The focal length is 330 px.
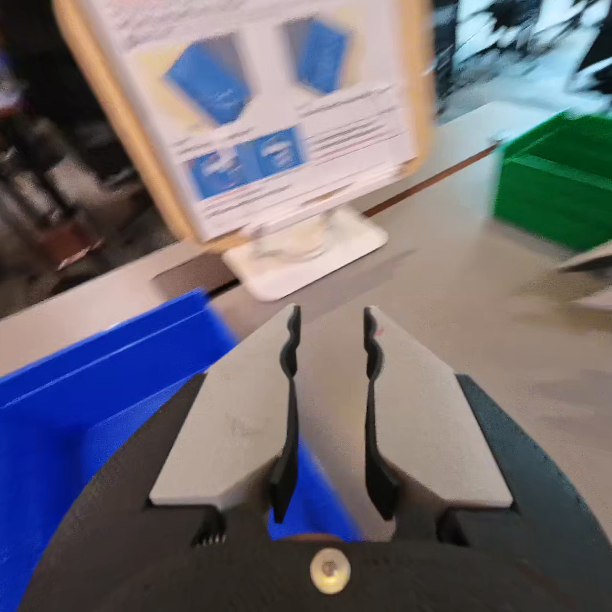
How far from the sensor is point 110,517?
60mm

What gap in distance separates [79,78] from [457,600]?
1.988 metres

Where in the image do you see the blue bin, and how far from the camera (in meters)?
[79,405], 0.357 meters

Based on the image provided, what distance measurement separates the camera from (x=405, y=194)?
62.8 centimetres

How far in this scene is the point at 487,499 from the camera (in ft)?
0.187

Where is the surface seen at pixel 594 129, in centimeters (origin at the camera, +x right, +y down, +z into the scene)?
(46.8, -28.2, 52.8)

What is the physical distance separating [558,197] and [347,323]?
13.13 inches

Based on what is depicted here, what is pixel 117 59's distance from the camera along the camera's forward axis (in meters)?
0.298

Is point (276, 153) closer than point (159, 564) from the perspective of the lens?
No

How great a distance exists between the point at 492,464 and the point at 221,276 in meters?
0.504

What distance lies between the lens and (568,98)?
8.985 ft

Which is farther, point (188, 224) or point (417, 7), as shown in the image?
point (417, 7)

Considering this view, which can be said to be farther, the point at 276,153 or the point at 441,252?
the point at 441,252

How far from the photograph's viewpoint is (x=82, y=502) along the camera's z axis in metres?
0.063

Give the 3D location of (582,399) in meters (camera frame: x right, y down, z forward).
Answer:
(0.283, 0.096, 0.306)

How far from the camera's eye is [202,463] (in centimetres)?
6.9

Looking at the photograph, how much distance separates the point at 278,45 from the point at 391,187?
1.201 ft

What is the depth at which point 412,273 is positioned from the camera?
476mm
